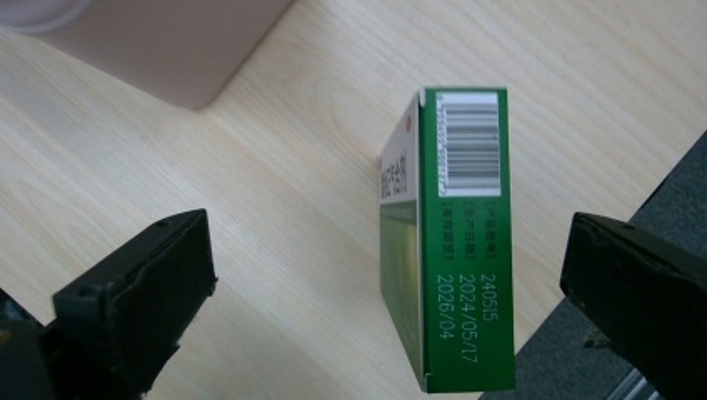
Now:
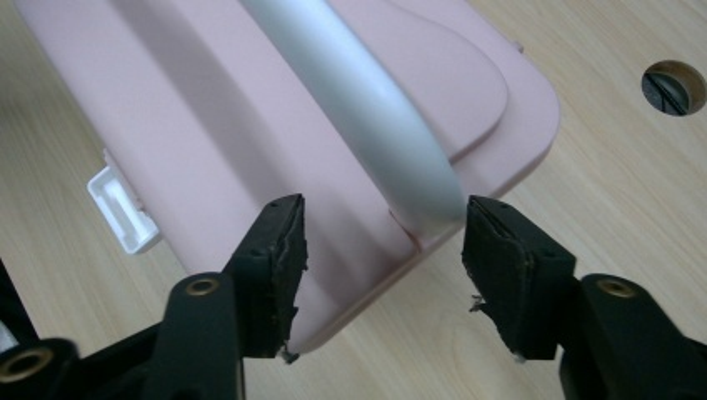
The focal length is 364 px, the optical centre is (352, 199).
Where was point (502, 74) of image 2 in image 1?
out of view
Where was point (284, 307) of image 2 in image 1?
on the gripper
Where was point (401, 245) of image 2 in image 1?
out of view
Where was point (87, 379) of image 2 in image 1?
on the gripper
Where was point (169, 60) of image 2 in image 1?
out of view
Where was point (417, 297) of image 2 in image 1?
[288, 72]
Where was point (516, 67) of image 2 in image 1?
out of view
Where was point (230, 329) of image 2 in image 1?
on the gripper
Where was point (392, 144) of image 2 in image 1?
out of view
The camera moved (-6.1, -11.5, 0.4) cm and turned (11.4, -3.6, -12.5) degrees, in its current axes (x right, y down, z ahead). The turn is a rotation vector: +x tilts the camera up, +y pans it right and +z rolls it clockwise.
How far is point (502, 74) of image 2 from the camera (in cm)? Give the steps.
In image 1: out of view, so can't triangulate
Depth ~ 16.7 cm
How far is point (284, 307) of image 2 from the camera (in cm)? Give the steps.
In image 1: it moves with the camera, so can't triangulate
Depth ~ 7.8 cm
